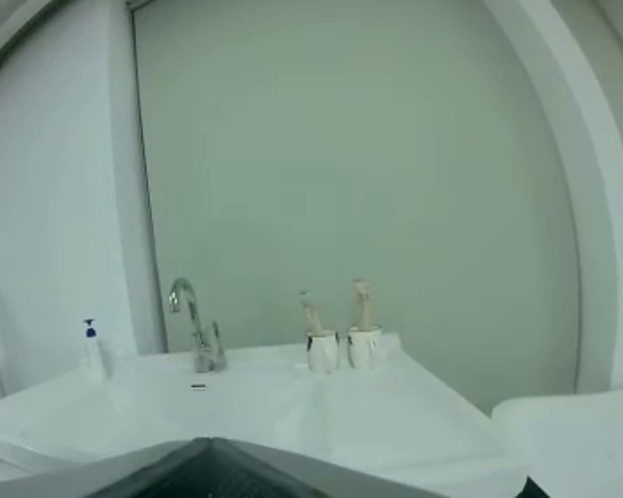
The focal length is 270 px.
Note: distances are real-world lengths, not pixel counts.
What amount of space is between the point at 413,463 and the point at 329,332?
38.7cm

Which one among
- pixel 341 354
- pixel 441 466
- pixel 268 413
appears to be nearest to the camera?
pixel 441 466

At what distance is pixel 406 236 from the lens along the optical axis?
2.838 feet

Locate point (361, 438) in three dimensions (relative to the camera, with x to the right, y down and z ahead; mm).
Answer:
(83, 247, 322)

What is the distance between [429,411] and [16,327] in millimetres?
1467

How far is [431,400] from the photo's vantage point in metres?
0.40

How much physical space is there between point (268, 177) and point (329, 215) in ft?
0.75

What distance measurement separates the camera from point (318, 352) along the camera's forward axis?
59.6 cm

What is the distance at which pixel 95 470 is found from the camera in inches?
1.83

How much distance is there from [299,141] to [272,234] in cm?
31.9

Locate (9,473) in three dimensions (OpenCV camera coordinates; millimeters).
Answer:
(-519, 399, 169)

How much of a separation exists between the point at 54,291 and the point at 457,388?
4.804 feet

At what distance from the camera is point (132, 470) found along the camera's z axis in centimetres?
5.4

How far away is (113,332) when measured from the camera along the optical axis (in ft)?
2.21

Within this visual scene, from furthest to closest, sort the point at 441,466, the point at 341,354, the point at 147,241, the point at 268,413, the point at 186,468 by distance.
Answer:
the point at 147,241 → the point at 341,354 → the point at 268,413 → the point at 441,466 → the point at 186,468

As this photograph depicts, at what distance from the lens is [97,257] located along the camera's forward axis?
698 millimetres

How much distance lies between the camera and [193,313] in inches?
24.53

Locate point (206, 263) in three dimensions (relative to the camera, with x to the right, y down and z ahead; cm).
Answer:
(-34.5, 4.1, 85.1)

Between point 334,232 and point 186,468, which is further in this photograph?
point 334,232

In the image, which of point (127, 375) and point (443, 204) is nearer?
point (127, 375)

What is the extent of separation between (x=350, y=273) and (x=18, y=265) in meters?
1.32

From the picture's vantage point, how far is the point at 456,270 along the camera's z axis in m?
0.85
